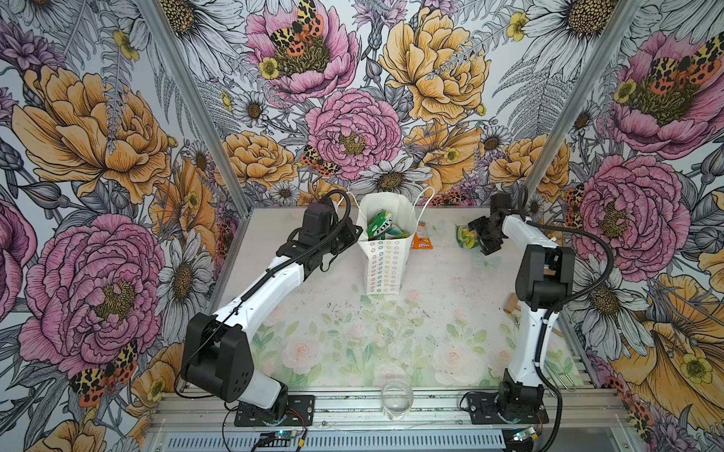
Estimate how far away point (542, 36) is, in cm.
79.4
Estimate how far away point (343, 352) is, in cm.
85.4
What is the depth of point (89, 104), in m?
0.576
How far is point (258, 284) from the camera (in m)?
0.515
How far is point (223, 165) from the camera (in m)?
1.071
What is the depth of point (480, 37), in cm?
79.8
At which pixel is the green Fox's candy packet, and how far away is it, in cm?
(394, 231), 89.4 cm
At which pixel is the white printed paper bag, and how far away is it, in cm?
(385, 260), 85.3 cm
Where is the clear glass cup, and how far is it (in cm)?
(396, 393), 78.6 cm
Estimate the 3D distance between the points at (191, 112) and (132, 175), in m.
0.333
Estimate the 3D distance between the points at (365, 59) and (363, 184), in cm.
46.0
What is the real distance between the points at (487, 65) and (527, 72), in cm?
13.0
